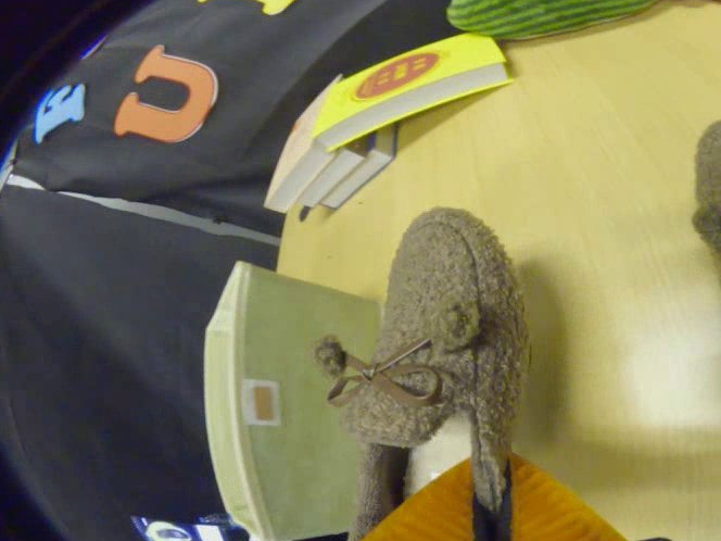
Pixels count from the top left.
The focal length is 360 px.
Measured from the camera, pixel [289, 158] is 0.596 m away.
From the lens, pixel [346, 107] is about 0.475 m away.
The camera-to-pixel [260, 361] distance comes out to 0.283 m.
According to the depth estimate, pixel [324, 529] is 0.218 m from the camera.
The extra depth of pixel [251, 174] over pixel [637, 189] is 0.824 m.
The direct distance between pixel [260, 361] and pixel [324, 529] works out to 0.166 m.
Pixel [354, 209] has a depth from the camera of 0.599 m.
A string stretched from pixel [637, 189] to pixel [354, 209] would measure 0.451 m.
